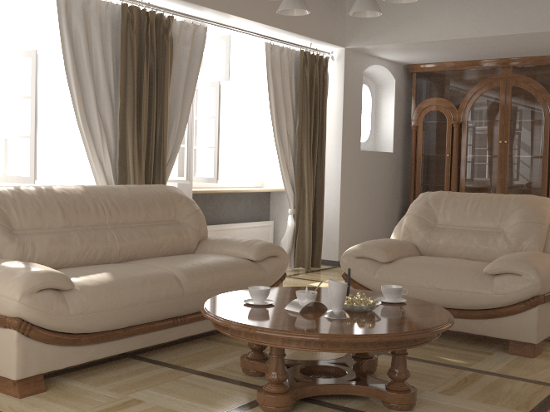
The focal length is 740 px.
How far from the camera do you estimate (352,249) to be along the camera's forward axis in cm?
486

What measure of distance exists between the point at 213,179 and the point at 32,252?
9.76 feet

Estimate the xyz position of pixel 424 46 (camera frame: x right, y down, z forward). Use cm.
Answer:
(152, -162, 753)

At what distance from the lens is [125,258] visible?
172 inches

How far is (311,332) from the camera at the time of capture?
292 cm

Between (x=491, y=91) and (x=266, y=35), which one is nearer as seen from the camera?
(x=266, y=35)

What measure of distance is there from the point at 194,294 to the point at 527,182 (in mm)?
5207

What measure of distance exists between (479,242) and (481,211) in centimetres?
24

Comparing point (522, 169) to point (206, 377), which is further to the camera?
point (522, 169)

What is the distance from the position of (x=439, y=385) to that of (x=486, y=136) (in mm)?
5244

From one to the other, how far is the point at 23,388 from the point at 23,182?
216 centimetres

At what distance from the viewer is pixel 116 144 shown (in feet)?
18.0

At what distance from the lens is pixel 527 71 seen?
8071mm

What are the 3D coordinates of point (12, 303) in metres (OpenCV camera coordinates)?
(-1.13, 0.42, 3.16)

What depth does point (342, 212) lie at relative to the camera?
25.7 ft

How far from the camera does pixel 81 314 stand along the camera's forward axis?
3402mm

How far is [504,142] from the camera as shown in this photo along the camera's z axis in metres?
8.23

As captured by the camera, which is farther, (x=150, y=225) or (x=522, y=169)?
(x=522, y=169)

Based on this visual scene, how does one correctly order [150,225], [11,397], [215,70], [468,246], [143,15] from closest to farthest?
[11,397]
[150,225]
[468,246]
[143,15]
[215,70]

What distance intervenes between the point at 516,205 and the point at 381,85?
4.18m

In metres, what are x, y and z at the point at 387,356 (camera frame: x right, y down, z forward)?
(0.62, 0.84, 4.14)

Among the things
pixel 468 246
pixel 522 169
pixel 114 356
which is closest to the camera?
pixel 114 356

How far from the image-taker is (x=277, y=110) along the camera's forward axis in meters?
7.12
